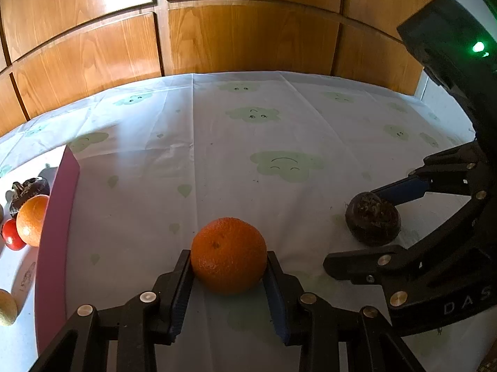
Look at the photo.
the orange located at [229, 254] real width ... 1.5 inches
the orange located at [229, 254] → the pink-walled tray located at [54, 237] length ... 4.5 inches
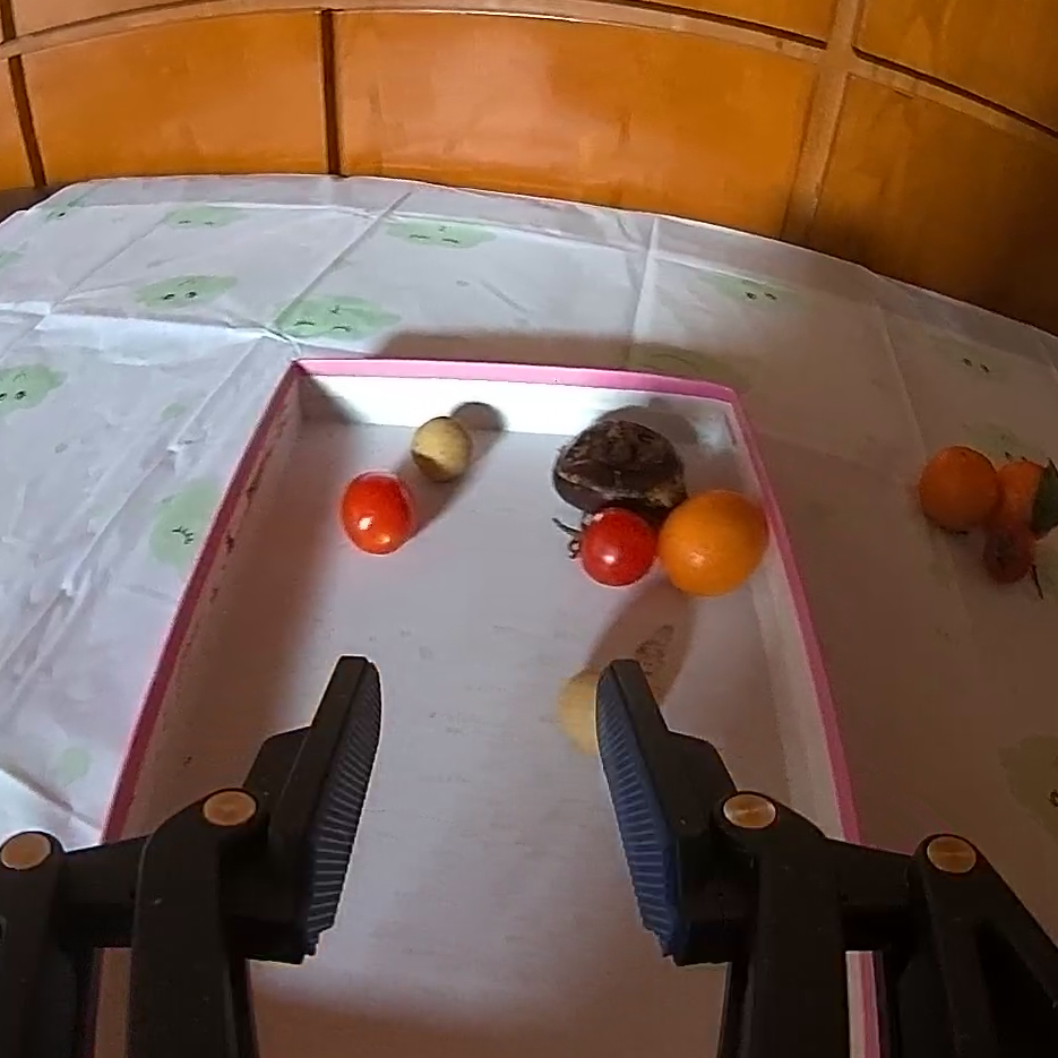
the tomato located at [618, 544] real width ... 1.0 inches
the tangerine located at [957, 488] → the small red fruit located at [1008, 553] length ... 1.5 inches
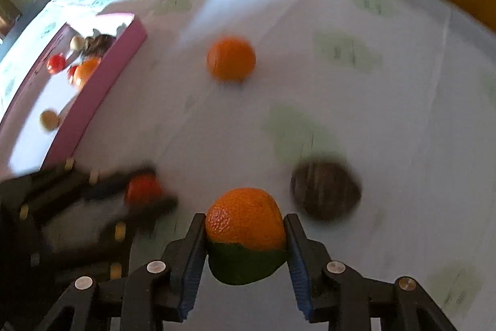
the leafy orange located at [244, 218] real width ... 1.3 inches
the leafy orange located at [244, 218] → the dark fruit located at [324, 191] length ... 2.5 inches
